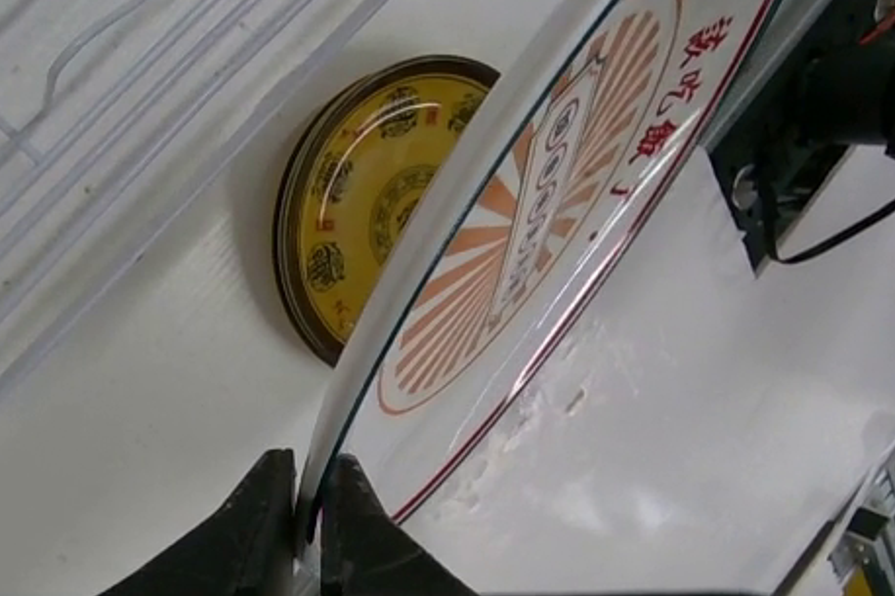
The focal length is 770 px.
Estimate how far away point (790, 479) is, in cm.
68.4
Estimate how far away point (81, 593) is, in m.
0.355
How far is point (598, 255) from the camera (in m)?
0.229
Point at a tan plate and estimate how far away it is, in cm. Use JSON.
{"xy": [364, 163], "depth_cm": 34.0}
